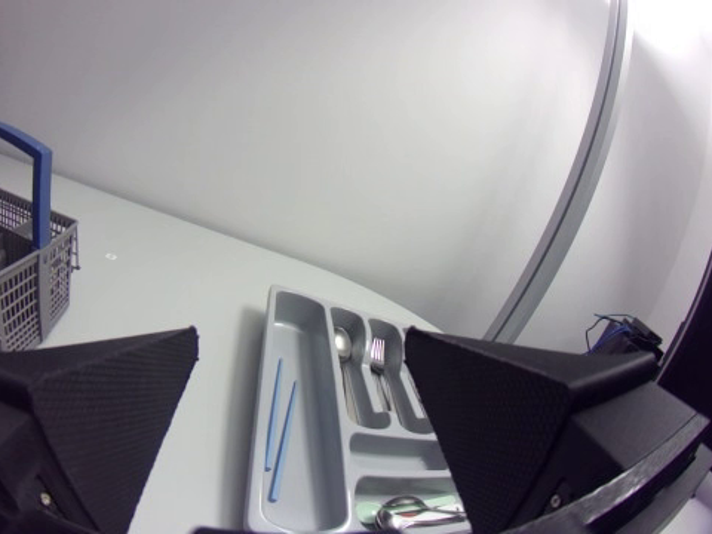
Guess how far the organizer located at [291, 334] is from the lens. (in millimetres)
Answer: 492
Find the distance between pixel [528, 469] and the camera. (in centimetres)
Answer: 4.8
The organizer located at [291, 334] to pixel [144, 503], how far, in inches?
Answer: 13.1
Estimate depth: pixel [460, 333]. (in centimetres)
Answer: 98.8
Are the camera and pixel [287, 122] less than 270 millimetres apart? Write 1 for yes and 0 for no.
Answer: 0
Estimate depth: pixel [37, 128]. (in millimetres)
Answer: 511
